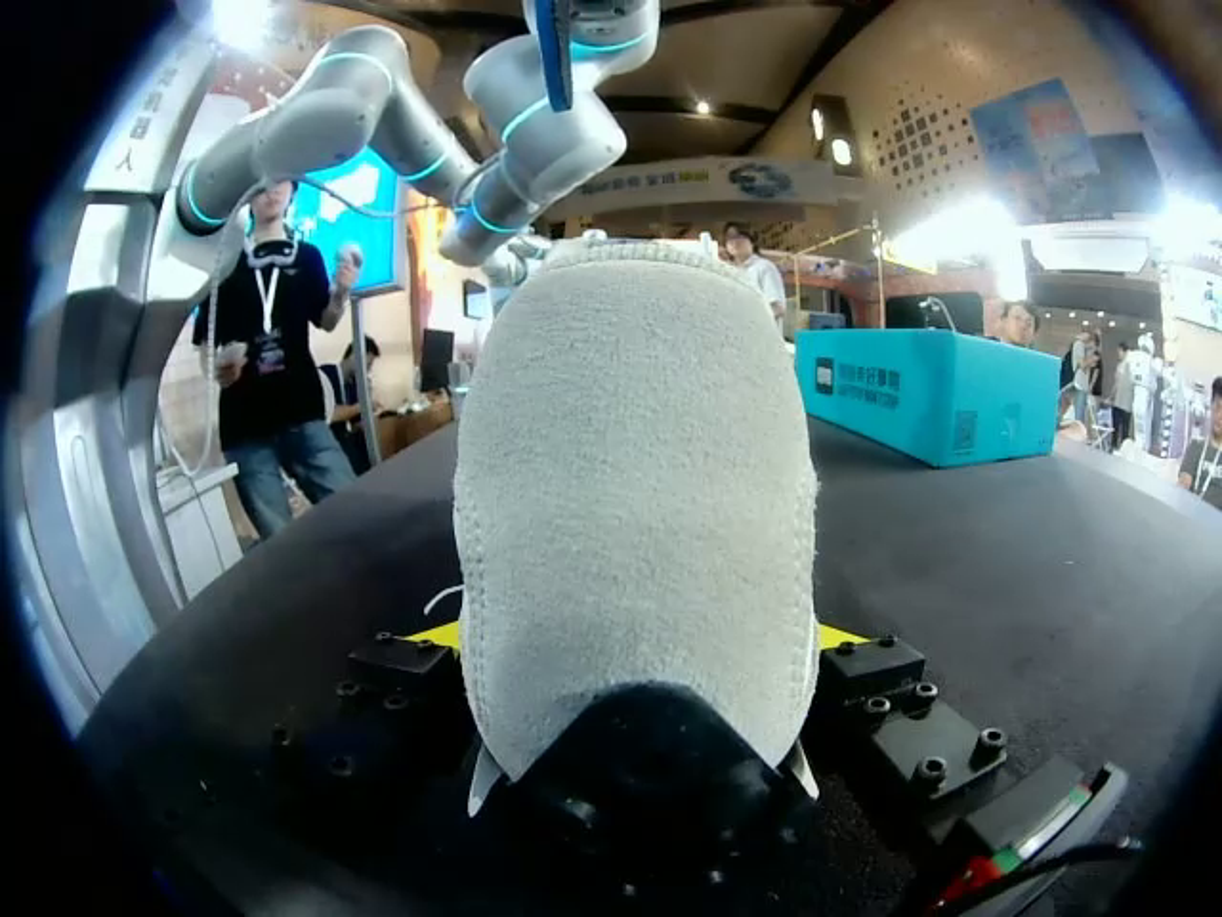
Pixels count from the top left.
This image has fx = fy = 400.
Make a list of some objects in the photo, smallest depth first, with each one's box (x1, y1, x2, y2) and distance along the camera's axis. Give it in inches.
1. turquoise cardboard box: [794, 329, 1060, 466], 12.6 in
2. white banner: [548, 157, 861, 220], 210.5 in

